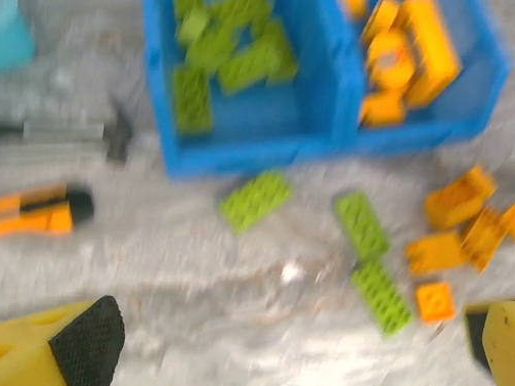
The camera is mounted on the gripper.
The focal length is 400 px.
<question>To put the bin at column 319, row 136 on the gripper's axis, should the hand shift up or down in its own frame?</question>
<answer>down</answer>
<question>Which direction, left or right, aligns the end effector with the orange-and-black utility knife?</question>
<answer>left</answer>
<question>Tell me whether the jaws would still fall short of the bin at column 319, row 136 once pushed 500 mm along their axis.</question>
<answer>No.</answer>
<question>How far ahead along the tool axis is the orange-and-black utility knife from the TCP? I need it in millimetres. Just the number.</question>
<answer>210</answer>
